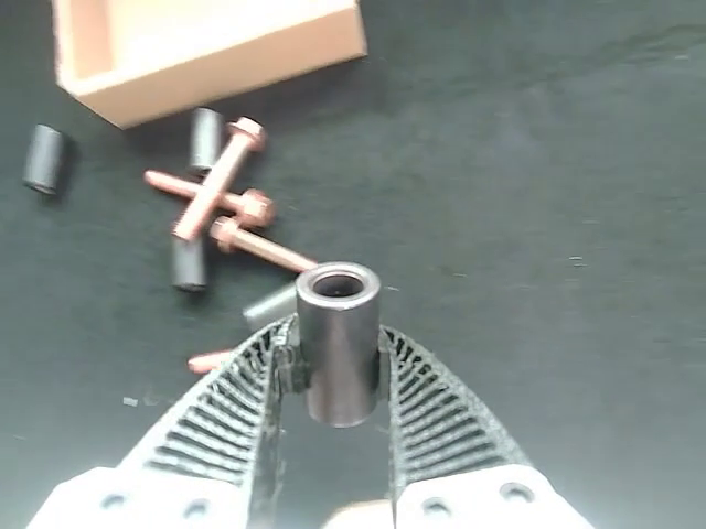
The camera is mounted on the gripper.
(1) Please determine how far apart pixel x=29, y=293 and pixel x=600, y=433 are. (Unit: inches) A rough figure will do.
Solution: In the real scene, pixel x=29, y=293 and pixel x=600, y=433 are separated by 13 inches, point to point.
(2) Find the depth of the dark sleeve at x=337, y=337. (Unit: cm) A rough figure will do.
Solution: The z-distance from the camera to the dark sleeve at x=337, y=337 is 11 centimetres.
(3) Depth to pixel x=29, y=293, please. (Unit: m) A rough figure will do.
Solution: Along the camera's viewing axis, pixel x=29, y=293 is 0.30 metres out.
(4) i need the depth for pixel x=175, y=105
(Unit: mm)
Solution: The estimated depth of pixel x=175, y=105 from the camera is 302 millimetres.
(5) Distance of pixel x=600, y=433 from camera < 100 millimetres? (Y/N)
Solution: N
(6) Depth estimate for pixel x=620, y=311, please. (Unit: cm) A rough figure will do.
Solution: The z-distance from the camera to pixel x=620, y=311 is 24 centimetres.
